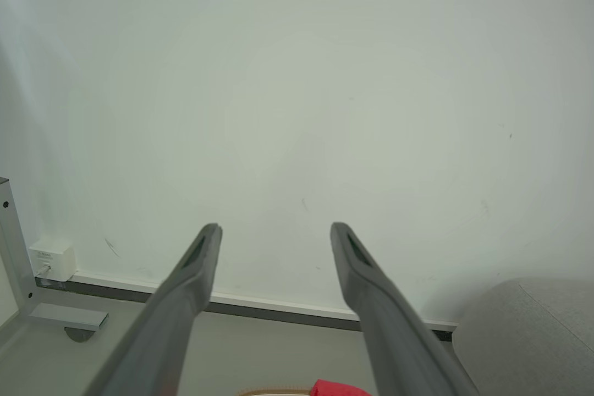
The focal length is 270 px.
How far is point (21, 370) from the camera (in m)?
0.541
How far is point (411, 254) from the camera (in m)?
0.681
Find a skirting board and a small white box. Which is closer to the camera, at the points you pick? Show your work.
Skirting board: at (88, 278), depth ≈ 72.2 cm
Small white box: at (51, 253), depth ≈ 65.4 cm
Comparison: 65.4 < 72.2
Answer: small white box
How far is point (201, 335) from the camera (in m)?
0.697
